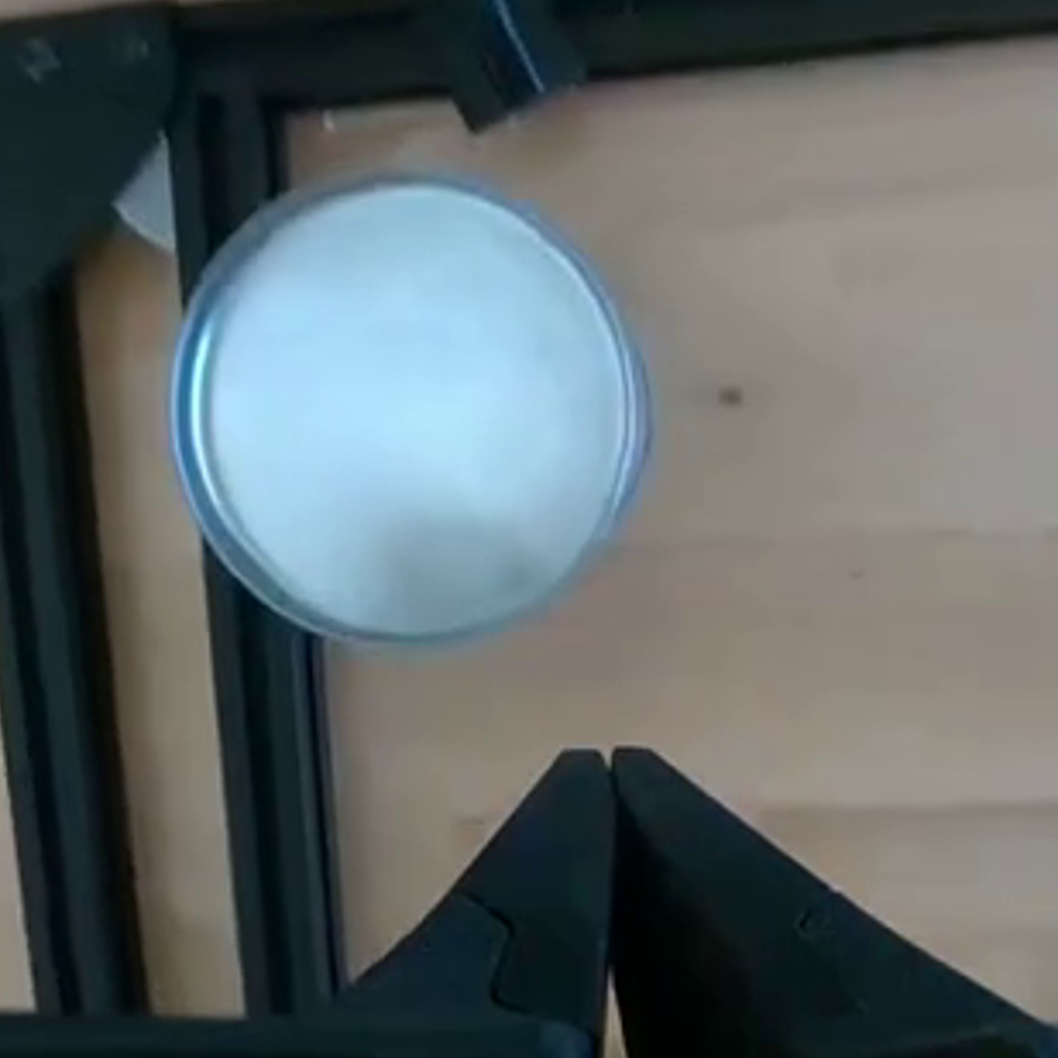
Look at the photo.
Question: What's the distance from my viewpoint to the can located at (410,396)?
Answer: Along the camera's viewing axis, the can located at (410,396) is 0.160 metres out.

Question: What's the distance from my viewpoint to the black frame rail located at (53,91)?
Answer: Along the camera's viewing axis, the black frame rail located at (53,91) is 0.233 metres out.

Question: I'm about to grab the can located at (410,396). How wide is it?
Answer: The physical width of the can located at (410,396) comes out to 0.070 metres.

